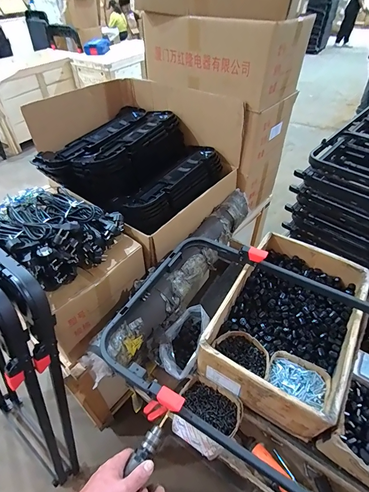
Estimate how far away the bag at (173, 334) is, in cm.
87.7
